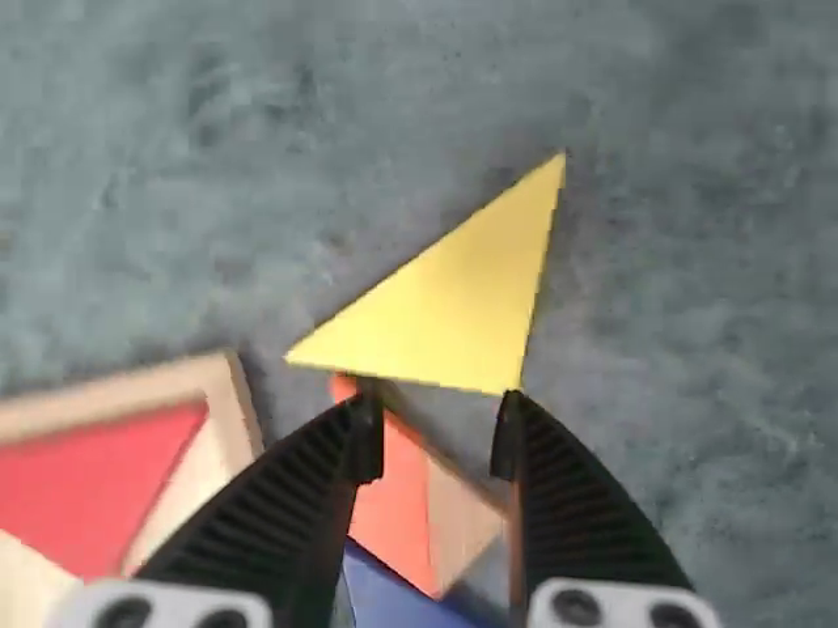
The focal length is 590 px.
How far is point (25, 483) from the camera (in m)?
0.19
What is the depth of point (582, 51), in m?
0.16
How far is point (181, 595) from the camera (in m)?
0.07
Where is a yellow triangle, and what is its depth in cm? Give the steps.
Pixel: (453, 300)
Edges: (421, 252), (519, 386)
Size in the image = sqrt((519 - 421)^2 + (386 - 252)^2) = 166 px
Real size ≈ 4.9 cm
Distance = focal length * real size / size in the image = 590 * 4.9 / 166 = 17.4 cm
